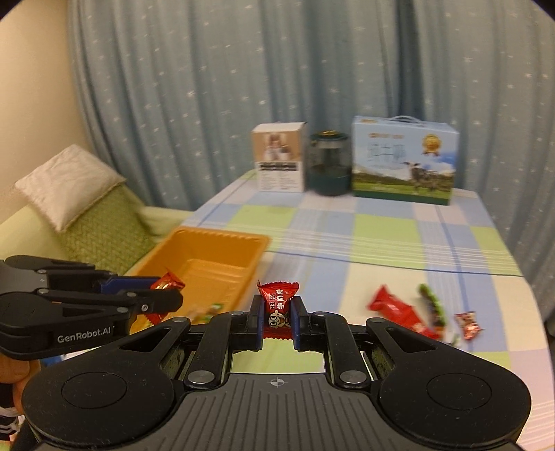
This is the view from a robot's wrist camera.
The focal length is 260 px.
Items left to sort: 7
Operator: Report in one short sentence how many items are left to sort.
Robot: There are 7 items left to sort.
Operator: Based on this photo, what's the distance between the tray @ x=216, y=280 and pixel x=188, y=33? No need to be exact.
Robot: 0.92 m
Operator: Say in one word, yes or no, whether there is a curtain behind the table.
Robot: Yes
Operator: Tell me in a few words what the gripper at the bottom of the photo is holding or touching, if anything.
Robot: A small red wrapped item
Operator: What depth would a depth sensor at the camera report for the green packet @ x=432, y=304? No need to be exact.
Robot: 0.33 m
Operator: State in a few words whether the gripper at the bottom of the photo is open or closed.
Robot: Partly open
Operator: Can you tell how far the small red candy @ x=468, y=324 is from the camera? No need to be exact.
Robot: 0.30 m
Operator: Find the distance between the cushion @ x=69, y=184 and the camera. No need to be exact.
Robot: 0.84 m
